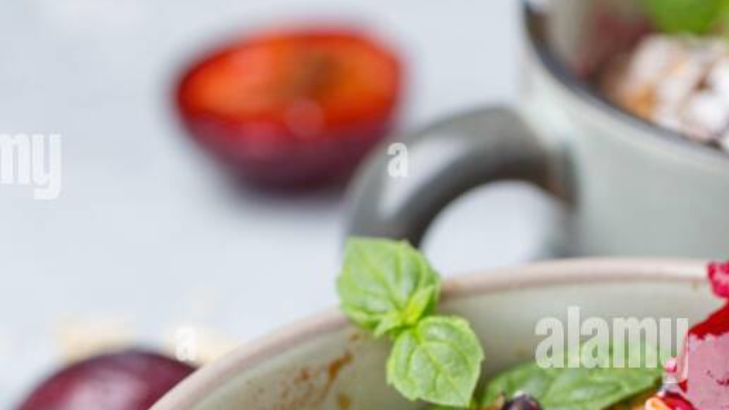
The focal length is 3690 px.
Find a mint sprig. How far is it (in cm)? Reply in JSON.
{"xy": [447, 375], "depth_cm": 47.7}
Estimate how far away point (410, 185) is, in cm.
53.5
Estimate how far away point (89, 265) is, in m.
0.672
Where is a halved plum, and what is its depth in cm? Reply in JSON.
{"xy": [291, 103], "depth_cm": 69.7}
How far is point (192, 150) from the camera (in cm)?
70.3
